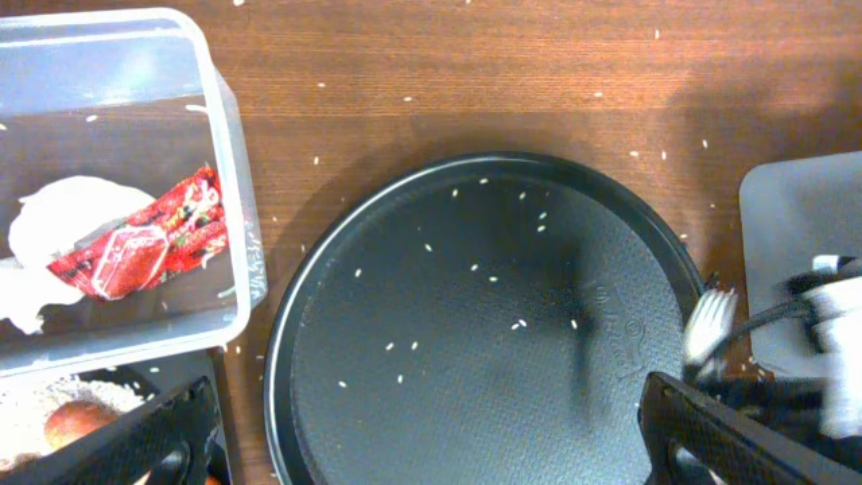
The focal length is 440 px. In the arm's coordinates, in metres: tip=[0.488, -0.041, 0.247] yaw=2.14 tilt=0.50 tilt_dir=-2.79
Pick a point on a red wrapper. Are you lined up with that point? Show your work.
Red wrapper: pixel (142, 243)
Where the gripper would land: (392, 295)
Gap right in the image ≈ -0.179 m
Gap up in the image ≈ 0.039 m
Image right, in the arm's axes = (cos(yaw), sin(yaw)) = (cos(2.14), sin(2.14)) = (-0.539, 0.842)
Image up, in the arm's axes = (-sin(yaw), cos(yaw)) = (-0.842, -0.539)
Move = gap right × image right + gap up × image up = -0.179 × (-0.539, 0.842) + 0.039 × (-0.842, -0.539) = (0.064, -0.172) m
Target = tip + move = (0.488, -0.041) + (0.064, -0.172) = (0.552, -0.213) m
Length of the move = √(0.064² + (-0.172)²) = 0.184 m
Lined up (within 0.02 m)? 0.184 ≥ 0.02, so no
